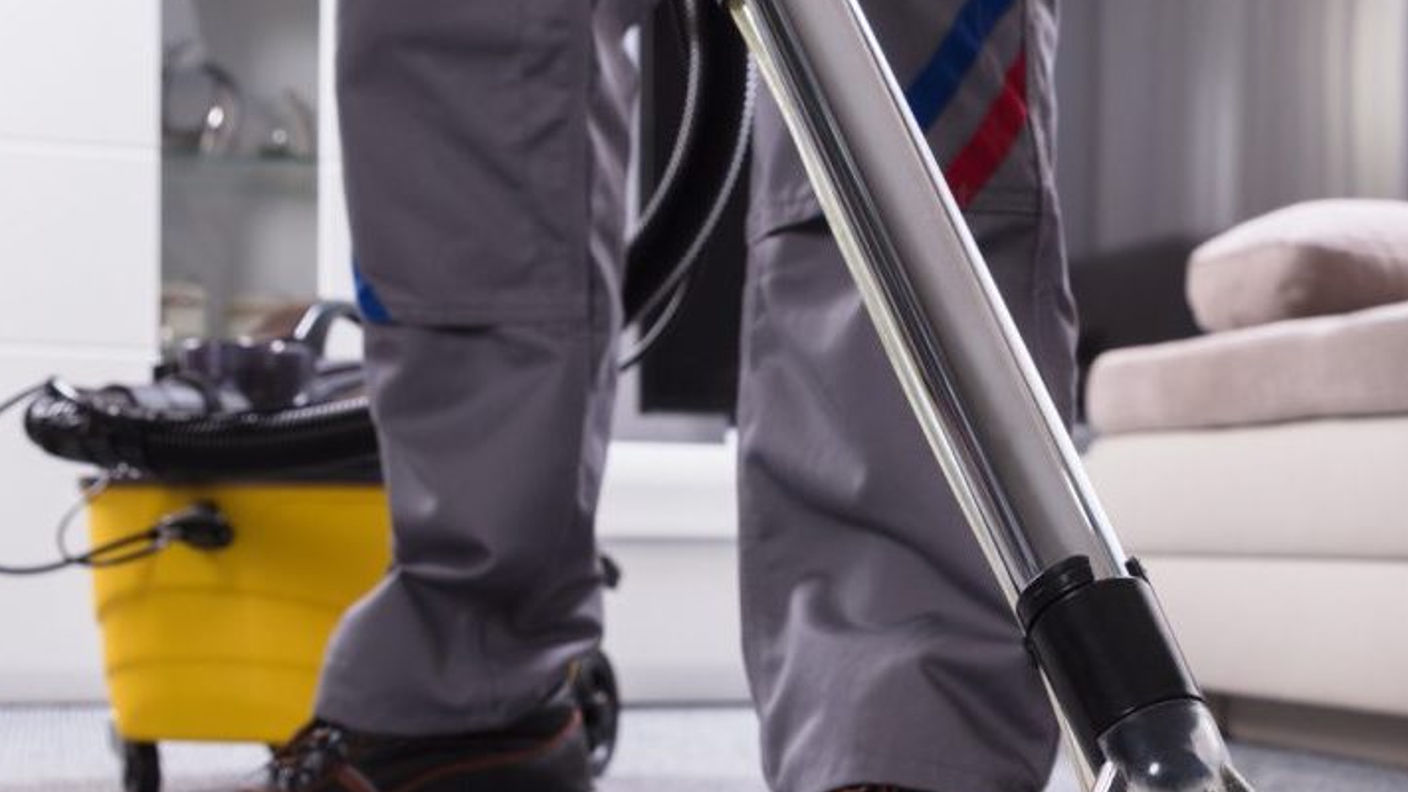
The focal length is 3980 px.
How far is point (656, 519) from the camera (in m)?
4.143
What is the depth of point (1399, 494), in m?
3.155
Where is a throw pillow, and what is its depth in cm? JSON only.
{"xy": [1385, 258], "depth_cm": 341.9}
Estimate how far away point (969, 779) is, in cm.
205.1
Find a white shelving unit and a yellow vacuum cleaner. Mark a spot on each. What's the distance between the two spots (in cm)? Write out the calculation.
White shelving unit: pixel (123, 197), depth ≈ 413.4 cm
Yellow vacuum cleaner: pixel (220, 535), depth ≈ 276.8 cm
Gap in the image plane ≈ 62.5 cm
Depth gap = 413.4 − 276.8 = 136.6 cm
Total distance = √(gap in the image plane² + depth gap²) = √(62.5² + 136.6²) = 150.2 cm
